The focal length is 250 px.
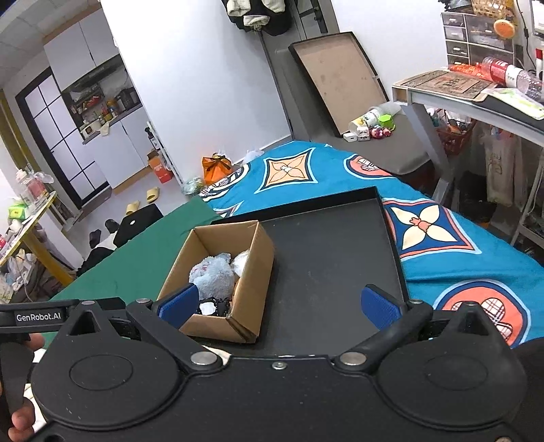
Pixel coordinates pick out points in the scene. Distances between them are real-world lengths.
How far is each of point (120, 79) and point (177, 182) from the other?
5.830 feet

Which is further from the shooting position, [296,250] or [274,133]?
[274,133]

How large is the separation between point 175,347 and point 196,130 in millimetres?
1735

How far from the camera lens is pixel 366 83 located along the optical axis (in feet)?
3.049

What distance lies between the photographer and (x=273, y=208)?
586 mm

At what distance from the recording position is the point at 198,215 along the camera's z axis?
739 millimetres

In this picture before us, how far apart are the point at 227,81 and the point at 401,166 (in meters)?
1.372

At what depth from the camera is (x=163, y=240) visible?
0.702 m

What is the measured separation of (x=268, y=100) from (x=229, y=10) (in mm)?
809

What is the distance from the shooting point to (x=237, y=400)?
0.043 metres

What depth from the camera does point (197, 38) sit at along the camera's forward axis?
1250mm

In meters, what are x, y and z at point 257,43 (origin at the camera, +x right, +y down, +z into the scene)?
(-0.151, -1.264, 1.450)

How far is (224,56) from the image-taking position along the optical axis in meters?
1.404

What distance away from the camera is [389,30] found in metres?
0.704

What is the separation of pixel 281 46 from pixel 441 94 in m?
1.366

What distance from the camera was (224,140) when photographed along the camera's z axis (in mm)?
1701

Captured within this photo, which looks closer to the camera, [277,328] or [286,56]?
[277,328]

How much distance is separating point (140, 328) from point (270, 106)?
1.912 metres

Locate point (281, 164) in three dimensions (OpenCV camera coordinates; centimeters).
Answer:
(0.8, -18.8, 78.9)

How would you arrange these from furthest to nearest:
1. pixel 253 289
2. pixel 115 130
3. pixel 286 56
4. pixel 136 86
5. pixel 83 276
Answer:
pixel 115 130 → pixel 136 86 → pixel 286 56 → pixel 83 276 → pixel 253 289

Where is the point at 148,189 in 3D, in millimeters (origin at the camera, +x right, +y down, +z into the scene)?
(-1274, -337, 2228)

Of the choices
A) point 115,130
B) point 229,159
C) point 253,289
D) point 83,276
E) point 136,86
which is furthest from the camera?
point 115,130

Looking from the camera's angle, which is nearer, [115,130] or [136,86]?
[136,86]
